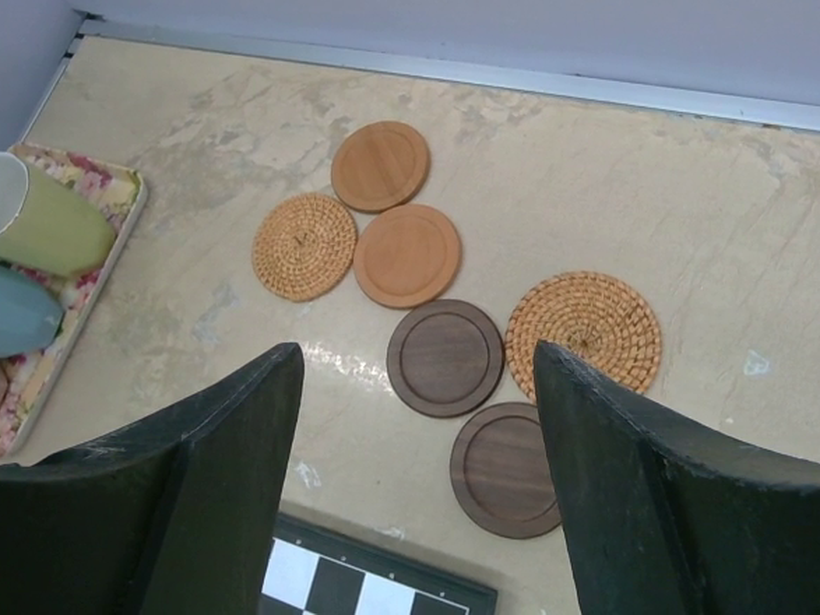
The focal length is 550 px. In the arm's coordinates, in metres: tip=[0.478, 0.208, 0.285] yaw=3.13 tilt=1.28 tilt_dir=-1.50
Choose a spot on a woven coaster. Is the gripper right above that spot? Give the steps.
Woven coaster: pixel (591, 313)
Going straight down, the gripper lands at: (519, 450)
Offset right in the image: about 0.059 m
Offset up in the image: about 0.093 m
Image right, in the arm's axes = (cos(yaw), sin(yaw)) = (cos(3.13), sin(3.13)) = (-1.000, 0.012)
Image up, in the arm's axes = (-sin(yaw), cos(yaw)) = (-0.012, -1.000)
Move = offset right * image right + offset up * image up = 0.059 * (-1.000, 0.012) + 0.093 * (-0.012, -1.000) = (-0.060, -0.092) m
New position = tip + move = (0.478, 0.208) + (-0.060, -0.092) = (0.418, 0.116) m
Length of the move = sqrt((-0.060)^2 + (-0.092)^2) = 0.110 m
Lined up (within 0.02 m)? 0.110 >= 0.02, so no
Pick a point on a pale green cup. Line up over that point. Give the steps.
Pale green cup: pixel (23, 217)
Going straight down, the gripper lands at: (519, 450)
Offset right in the image: about -0.363 m
Offset up in the image: about 0.175 m
Image right, in the arm's axes = (cos(yaw), sin(yaw)) = (cos(3.13), sin(3.13)) = (-1.000, 0.012)
Image up, in the arm's axes = (-sin(yaw), cos(yaw)) = (-0.012, -1.000)
Move = offset right * image right + offset up * image up = -0.363 * (-1.000, 0.012) + 0.175 * (-0.012, -1.000) = (0.361, -0.179) m
New position = tip + move = (0.478, 0.208) + (0.361, -0.179) = (0.839, 0.029) m
Length of the move = sqrt(0.361^2 + (-0.179)^2) = 0.403 m
Lined up already (within 0.02 m)? 0.403 >= 0.02, so no
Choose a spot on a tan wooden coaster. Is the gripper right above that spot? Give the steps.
Tan wooden coaster: pixel (379, 167)
Going straight down, the gripper lands at: (519, 450)
Offset right in the image: about -0.104 m
Offset up in the image: about 0.241 m
Image right, in the arm's axes = (cos(yaw), sin(yaw)) = (cos(3.13), sin(3.13)) = (-1.000, 0.012)
Image up, in the arm's axes = (-sin(yaw), cos(yaw)) = (-0.012, -1.000)
Move = offset right * image right + offset up * image up = -0.104 * (-1.000, 0.012) + 0.241 * (-0.012, -1.000) = (0.101, -0.242) m
New position = tip + move = (0.478, 0.208) + (0.101, -0.242) = (0.579, -0.034) m
Length of the move = sqrt(0.101^2 + (-0.242)^2) = 0.262 m
Lined up (within 0.02 m)? 0.262 >= 0.02, so no
